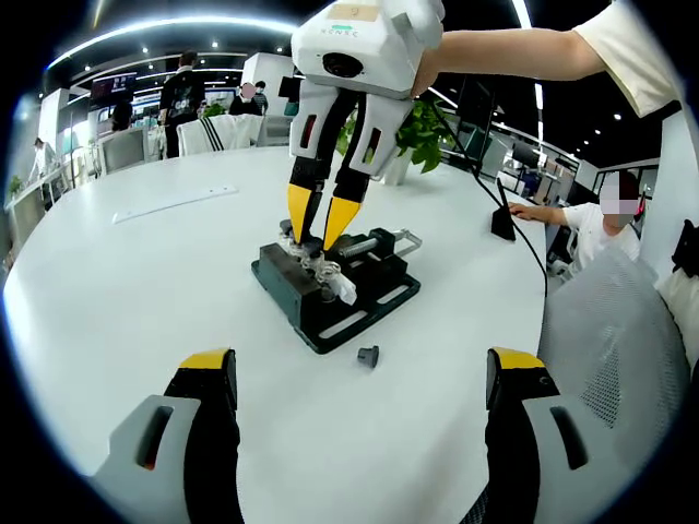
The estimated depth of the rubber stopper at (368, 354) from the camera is 6.8 in.
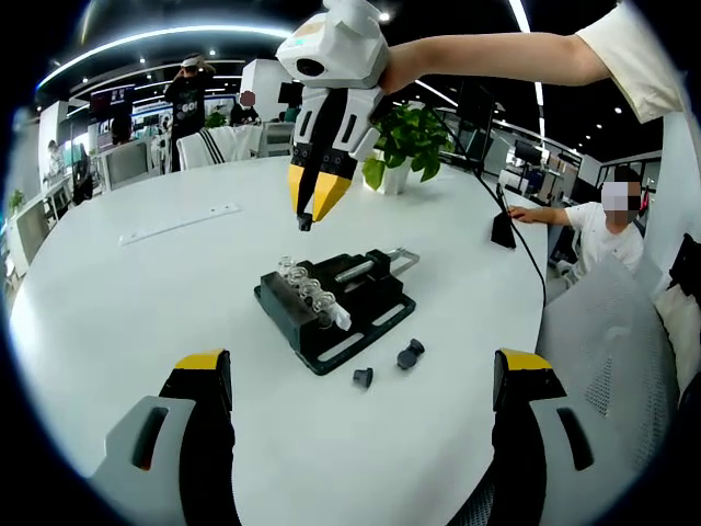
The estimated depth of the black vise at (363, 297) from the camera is 10.4 in.
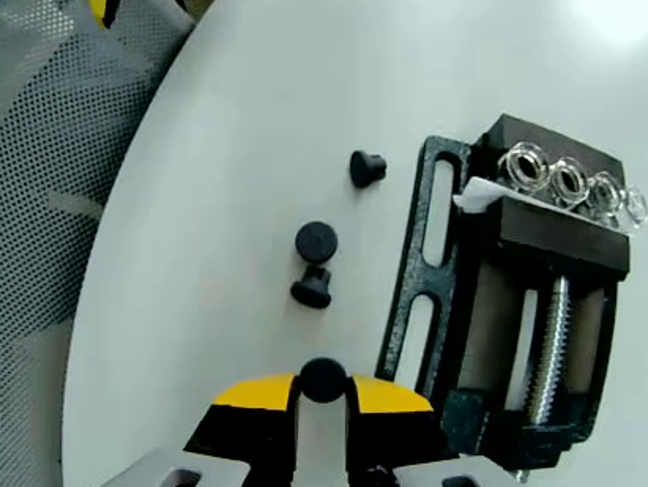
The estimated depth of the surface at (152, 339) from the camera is 6.1 in.
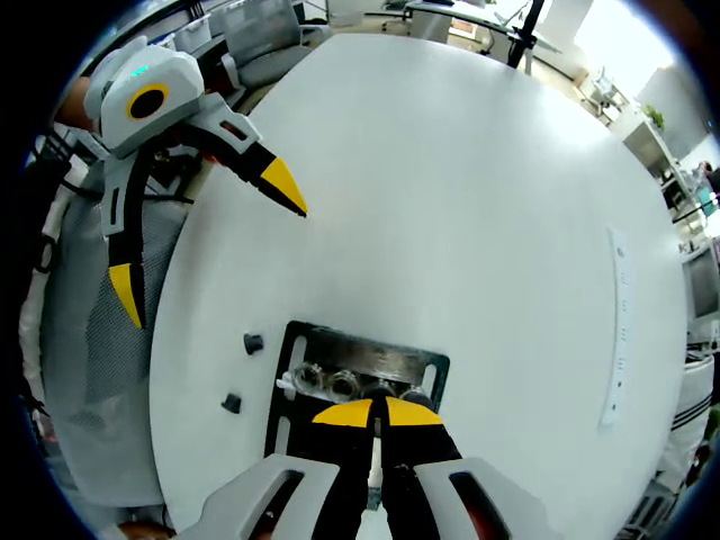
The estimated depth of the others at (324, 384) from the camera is 5.5 in.
